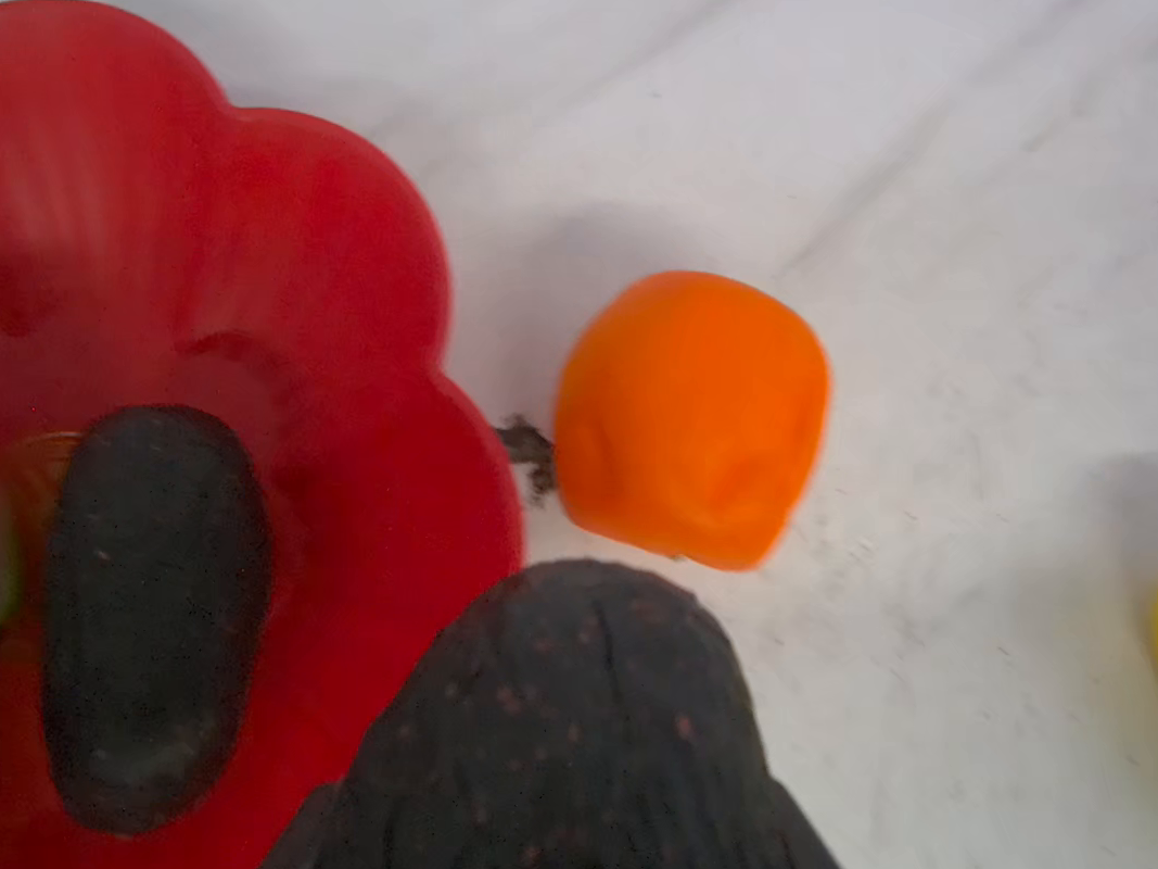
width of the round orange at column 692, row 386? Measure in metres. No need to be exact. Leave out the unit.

0.06

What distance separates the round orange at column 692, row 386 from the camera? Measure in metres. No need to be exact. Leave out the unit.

0.17

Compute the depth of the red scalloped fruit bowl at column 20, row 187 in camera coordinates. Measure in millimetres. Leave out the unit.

208

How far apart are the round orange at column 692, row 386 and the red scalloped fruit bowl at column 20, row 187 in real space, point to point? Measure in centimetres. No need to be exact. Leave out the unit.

20

